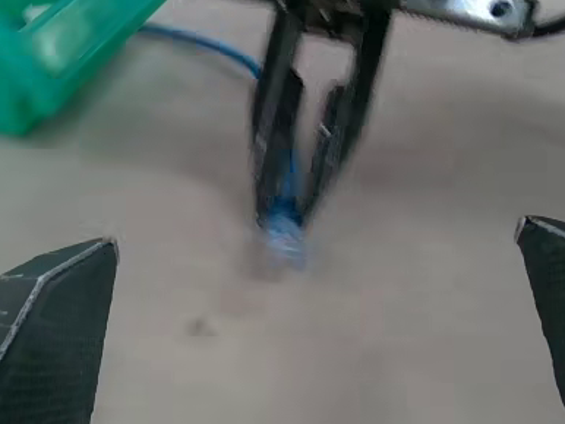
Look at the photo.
Estimate depth: the surface at (x=98, y=282). Answer in centimetres.
around 9.0 centimeters
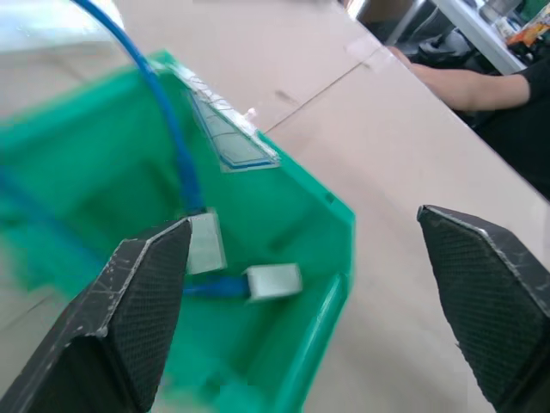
Estimate depth: the surface at (x=496, y=235). Answer in centimetres.
around 7.2 centimeters
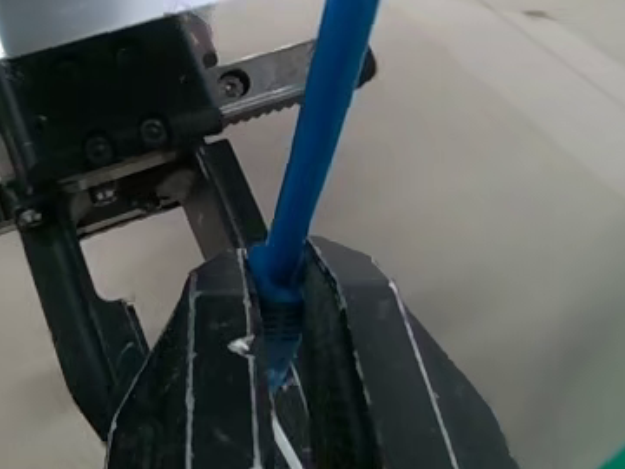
Estimate depth: the surface at (x=177, y=66). Answer in centimetres.
around 11.6 centimeters
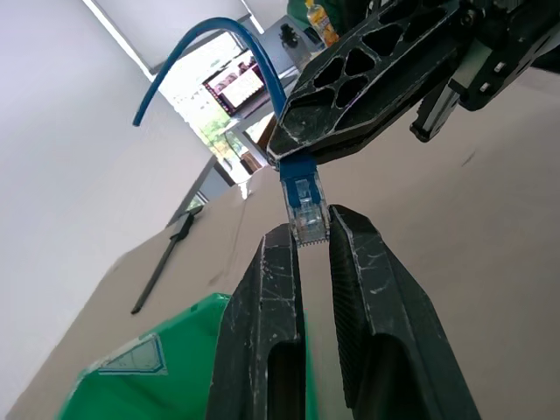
Estimate depth: the surface at (x=227, y=321). Answer in centimetres.
around 6.4 centimeters
